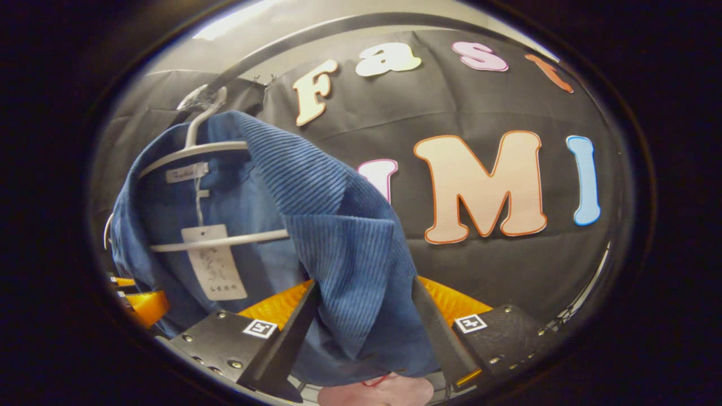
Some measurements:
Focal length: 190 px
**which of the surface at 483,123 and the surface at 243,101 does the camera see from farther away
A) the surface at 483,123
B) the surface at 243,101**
B

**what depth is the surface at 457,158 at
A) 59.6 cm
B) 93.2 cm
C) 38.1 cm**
C

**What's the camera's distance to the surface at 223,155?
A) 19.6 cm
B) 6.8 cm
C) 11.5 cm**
C

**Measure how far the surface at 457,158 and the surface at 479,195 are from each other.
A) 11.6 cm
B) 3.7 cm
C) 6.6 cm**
A

